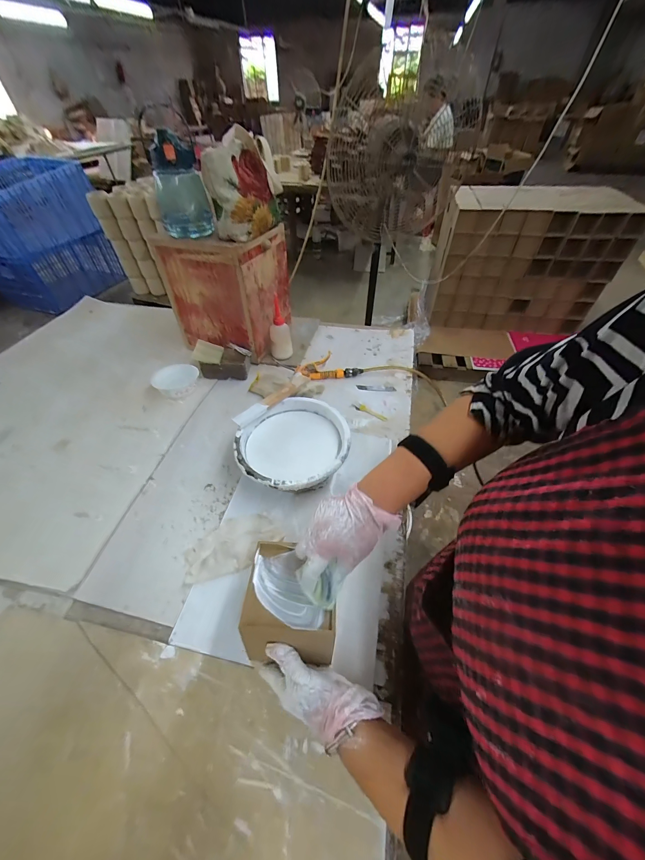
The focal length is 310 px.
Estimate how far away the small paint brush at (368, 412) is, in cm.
76.5
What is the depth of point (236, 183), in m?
0.66
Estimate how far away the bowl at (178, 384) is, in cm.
80.4
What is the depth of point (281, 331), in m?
0.86
